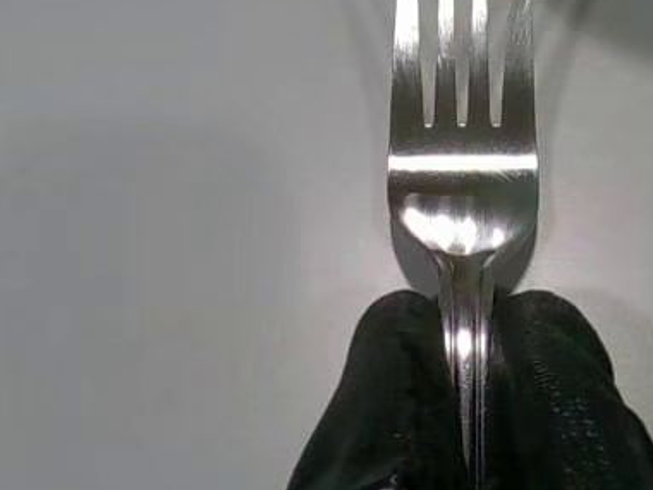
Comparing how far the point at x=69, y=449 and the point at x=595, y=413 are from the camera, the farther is the point at x=69, y=449.
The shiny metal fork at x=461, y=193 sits four inches from the camera.
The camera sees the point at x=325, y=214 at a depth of five inches.
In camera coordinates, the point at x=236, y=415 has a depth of four inches.
